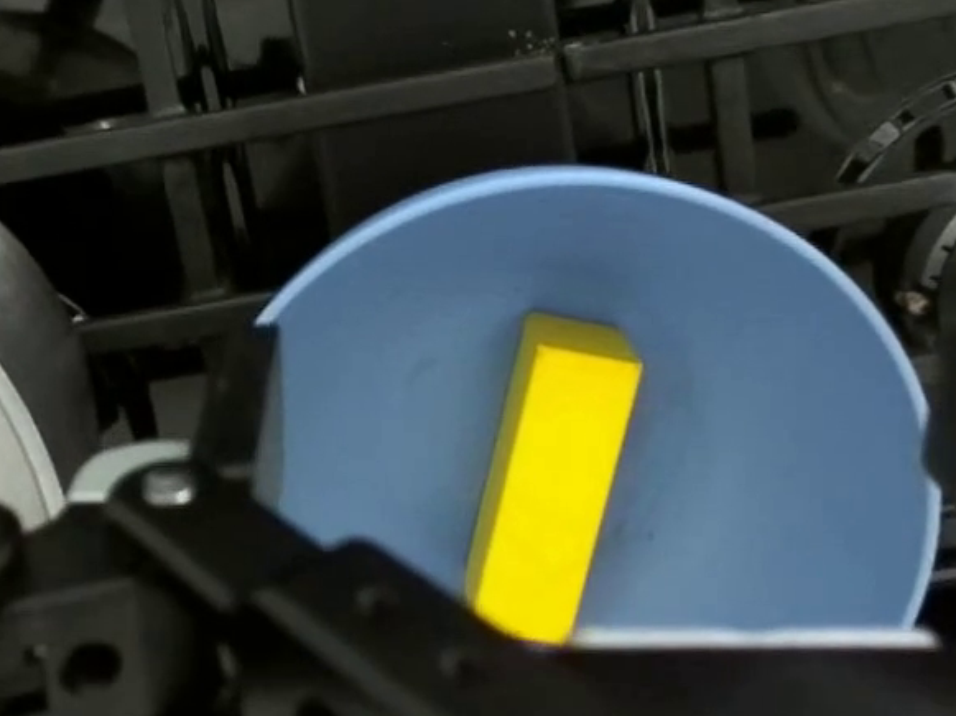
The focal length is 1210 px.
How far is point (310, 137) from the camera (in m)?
0.32
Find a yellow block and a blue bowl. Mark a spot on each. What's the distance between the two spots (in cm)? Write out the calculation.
Yellow block: at (558, 469), depth ≈ 30.3 cm
Blue bowl: at (770, 420), depth ≈ 30.6 cm
Offset in the image plane ≈ 5.5 cm
Depth offset = 30.6 − 30.3 = 0.3 cm
Distance = √(offset in the image plane² + depth offset²) = √(5.5² + 0.3²) = 5.5 cm
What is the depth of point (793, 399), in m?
0.29
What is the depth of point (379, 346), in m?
0.33
